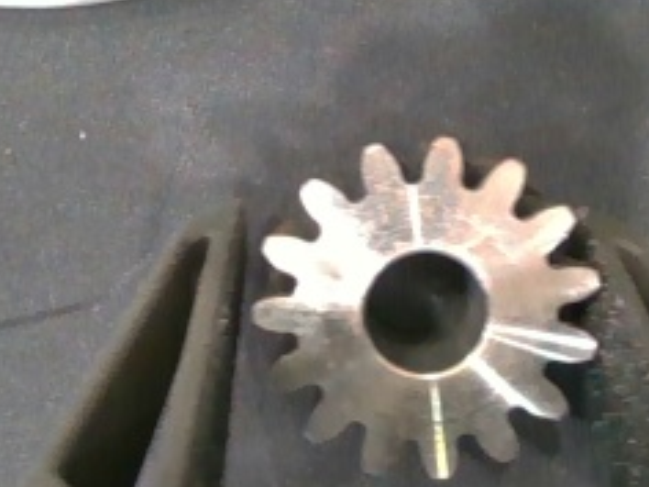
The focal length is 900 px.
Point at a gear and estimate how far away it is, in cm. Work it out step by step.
Pixel: (474, 339)
Edges: (364, 149), (488, 452)
Apparent span = √((488 − 364)² + (452 − 149)²) = 327 px
Actual span ≈ 4.2 cm
Depth = focal length × actual span ÷ apparent span = 900 × 4.2 ÷ 327 = 11.6 cm
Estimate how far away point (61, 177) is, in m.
0.130
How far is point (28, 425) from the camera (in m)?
0.136
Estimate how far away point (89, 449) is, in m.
0.083
